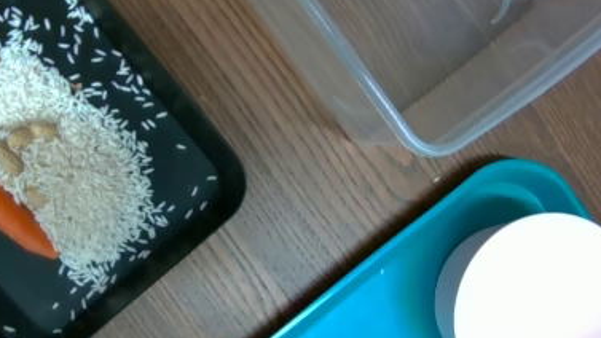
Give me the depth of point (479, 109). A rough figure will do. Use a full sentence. In this image, the depth of point (479, 109) is roughly 28 cm.
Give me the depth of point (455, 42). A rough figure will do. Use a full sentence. In this image, the depth of point (455, 42) is roughly 36 cm.
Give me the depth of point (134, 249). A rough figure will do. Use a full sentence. In this image, the depth of point (134, 249) is roughly 30 cm.
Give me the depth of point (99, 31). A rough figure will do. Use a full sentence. In this image, the depth of point (99, 31) is roughly 30 cm.
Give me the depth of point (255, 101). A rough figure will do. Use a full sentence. In this image, the depth of point (255, 101) is roughly 33 cm.
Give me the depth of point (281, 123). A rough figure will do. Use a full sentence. In this image, the depth of point (281, 123) is roughly 33 cm.
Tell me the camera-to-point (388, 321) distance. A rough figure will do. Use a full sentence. Measured from the camera, point (388, 321) is 34 cm away.
